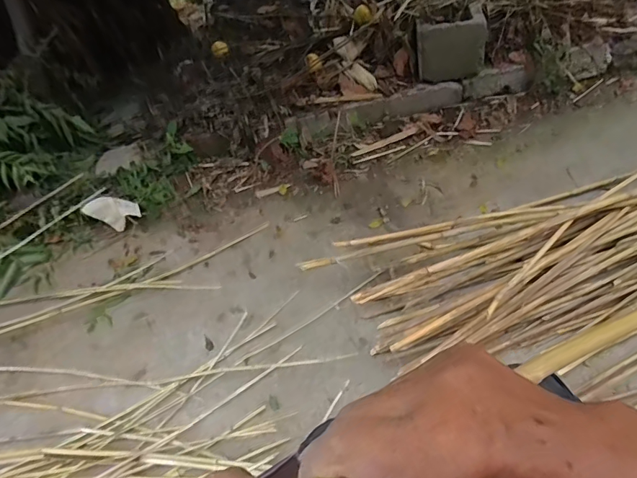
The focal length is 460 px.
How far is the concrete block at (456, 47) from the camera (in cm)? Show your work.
Opposite edges: (416, 50), (484, 50)
Actual span ≈ 22.5 cm
Span in pixels = 484 - 416 = 68 px
Depth = focal length × actual span / span in pixels = 460 × 22.5 / 68 = 152.2 cm
